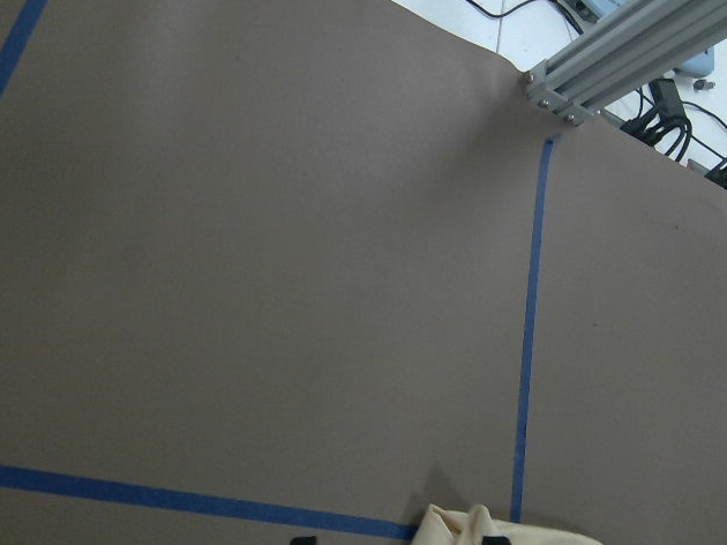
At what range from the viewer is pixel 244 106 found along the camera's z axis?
1.198ft

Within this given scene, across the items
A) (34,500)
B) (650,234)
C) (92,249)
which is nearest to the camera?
(34,500)

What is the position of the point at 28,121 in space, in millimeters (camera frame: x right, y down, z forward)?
(-190, -85, 303)

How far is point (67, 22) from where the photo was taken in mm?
324

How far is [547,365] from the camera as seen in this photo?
0.436 meters

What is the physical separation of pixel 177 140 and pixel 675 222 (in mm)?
492

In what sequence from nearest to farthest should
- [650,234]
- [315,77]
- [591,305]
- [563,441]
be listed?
[315,77], [563,441], [591,305], [650,234]

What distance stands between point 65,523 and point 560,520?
33.7cm

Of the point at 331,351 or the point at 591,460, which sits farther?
the point at 591,460

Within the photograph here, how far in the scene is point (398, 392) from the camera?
1.215ft

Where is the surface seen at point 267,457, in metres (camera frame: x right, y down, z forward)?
(-0.058, 0.111, 0.320)

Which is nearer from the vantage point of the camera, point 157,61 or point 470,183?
point 157,61

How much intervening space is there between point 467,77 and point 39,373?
38.8cm

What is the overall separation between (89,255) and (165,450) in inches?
4.62

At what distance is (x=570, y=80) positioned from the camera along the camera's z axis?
46.5 cm

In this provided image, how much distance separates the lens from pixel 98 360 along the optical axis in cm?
29.3

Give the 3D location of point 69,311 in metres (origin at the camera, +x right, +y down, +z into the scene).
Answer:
(-0.160, 0.021, 0.292)

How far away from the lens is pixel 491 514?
1.248ft

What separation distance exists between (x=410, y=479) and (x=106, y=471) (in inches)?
7.30

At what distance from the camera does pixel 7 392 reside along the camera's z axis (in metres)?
0.271

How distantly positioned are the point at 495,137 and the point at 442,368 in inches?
8.22

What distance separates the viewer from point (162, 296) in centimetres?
31.5

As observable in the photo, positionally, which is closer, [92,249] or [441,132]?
[92,249]
